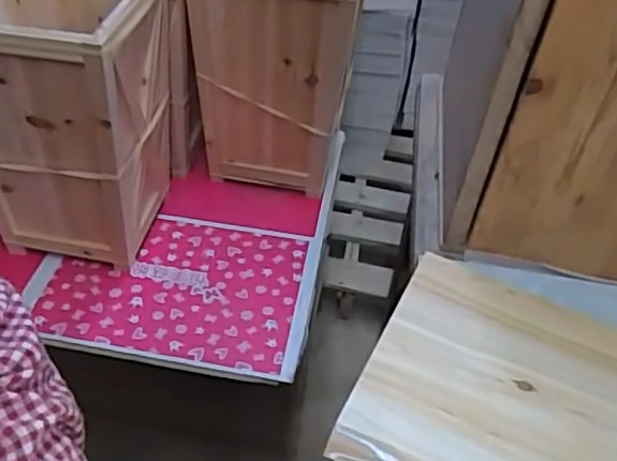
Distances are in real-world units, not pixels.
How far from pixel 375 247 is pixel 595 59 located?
105.9cm

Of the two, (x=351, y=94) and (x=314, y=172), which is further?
(x=351, y=94)

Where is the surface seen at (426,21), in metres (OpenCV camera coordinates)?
(0.306, -0.549, 1.712)

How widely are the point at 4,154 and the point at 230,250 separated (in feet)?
1.195

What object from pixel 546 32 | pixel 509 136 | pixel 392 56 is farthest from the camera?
pixel 392 56

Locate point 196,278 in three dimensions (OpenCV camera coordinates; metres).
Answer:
(-0.172, 0.073, 0.949)

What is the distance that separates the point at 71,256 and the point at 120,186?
204 millimetres

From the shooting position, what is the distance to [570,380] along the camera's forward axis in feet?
1.618

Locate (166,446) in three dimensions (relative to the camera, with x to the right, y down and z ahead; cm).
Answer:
(-28.4, 43.2, 121.8)

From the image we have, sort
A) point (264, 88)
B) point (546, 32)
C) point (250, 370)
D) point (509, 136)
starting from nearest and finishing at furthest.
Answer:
point (546, 32), point (509, 136), point (250, 370), point (264, 88)

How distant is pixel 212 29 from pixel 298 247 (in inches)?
13.97

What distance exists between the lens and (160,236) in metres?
1.011

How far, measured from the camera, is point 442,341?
0.513 meters

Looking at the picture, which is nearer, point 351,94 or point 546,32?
point 546,32

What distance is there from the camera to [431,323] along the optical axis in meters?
0.526

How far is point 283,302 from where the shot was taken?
923mm

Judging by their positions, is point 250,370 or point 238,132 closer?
point 250,370

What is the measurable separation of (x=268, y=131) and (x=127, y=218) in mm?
289

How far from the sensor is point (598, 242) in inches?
23.32

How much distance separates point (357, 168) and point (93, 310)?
1.067m

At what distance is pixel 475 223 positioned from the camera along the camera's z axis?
602 millimetres

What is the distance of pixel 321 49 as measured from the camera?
3.033 ft

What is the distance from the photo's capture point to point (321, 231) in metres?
1.038
